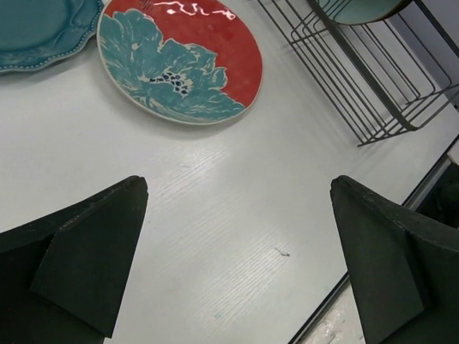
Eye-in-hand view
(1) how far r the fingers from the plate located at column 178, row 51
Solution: About 328 mm.
